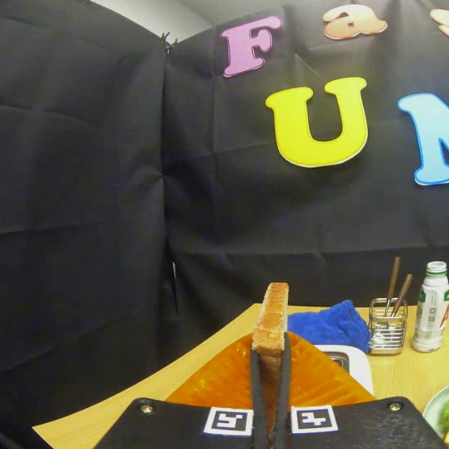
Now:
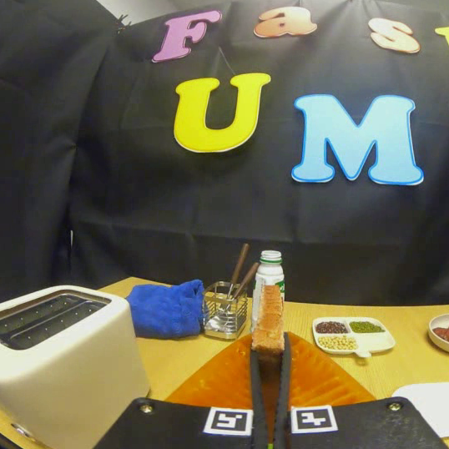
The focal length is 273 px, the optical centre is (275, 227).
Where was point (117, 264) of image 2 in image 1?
[236, 294]
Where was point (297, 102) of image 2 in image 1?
[400, 104]
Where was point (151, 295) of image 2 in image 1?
[306, 323]
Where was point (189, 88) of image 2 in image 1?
[281, 100]
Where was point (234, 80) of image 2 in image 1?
[328, 87]
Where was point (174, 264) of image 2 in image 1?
[305, 285]
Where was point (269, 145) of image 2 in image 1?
[379, 151]
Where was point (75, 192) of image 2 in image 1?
[173, 223]
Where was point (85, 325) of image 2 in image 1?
hidden
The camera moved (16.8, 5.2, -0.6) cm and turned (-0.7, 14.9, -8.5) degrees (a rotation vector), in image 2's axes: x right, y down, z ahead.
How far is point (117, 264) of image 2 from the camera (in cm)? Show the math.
Same point in image 1: (236, 294)
Lens distortion: too large to triangulate
Depth ≈ 83.1 cm
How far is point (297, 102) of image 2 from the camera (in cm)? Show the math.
Same point in image 1: (400, 104)
Lens distortion: too large to triangulate
Depth ≈ 70.4 cm
